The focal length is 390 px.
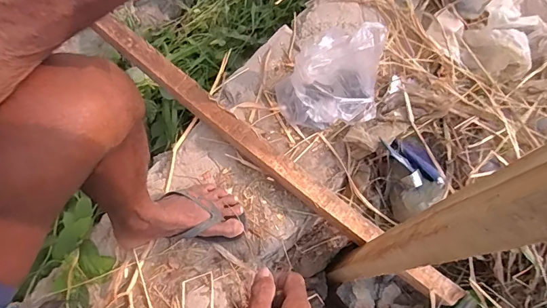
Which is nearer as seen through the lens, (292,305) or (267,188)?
(292,305)

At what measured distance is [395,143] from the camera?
81.0 centimetres

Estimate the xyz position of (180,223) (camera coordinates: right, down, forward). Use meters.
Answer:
(-0.168, 0.125, 0.699)

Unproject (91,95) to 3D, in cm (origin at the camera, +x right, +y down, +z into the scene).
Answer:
(-15.0, -4.8, 32.0)

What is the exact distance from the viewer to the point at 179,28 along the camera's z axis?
1.442 meters

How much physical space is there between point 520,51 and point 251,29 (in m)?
0.941

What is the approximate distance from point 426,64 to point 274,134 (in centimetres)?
37.4

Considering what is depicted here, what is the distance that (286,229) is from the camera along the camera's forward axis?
30.50 inches

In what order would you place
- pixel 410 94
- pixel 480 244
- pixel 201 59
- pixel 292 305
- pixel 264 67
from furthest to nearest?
pixel 201 59, pixel 264 67, pixel 410 94, pixel 292 305, pixel 480 244

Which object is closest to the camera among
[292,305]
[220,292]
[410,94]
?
[292,305]

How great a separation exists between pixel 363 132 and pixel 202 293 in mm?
439

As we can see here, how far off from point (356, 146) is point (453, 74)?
266mm

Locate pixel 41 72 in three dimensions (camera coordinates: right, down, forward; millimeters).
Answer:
(-185, -64, 309)

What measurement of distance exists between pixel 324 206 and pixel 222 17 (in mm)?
1031

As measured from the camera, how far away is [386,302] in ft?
2.715

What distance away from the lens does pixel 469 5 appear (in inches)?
34.23

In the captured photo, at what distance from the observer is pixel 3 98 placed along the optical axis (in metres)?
0.298

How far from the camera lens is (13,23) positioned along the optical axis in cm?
26.0

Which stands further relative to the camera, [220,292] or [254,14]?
[254,14]

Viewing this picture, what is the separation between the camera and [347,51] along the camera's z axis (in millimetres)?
673

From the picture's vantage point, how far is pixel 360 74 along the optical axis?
0.749 m

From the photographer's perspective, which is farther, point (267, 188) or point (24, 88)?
point (267, 188)

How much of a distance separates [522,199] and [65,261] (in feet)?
2.487
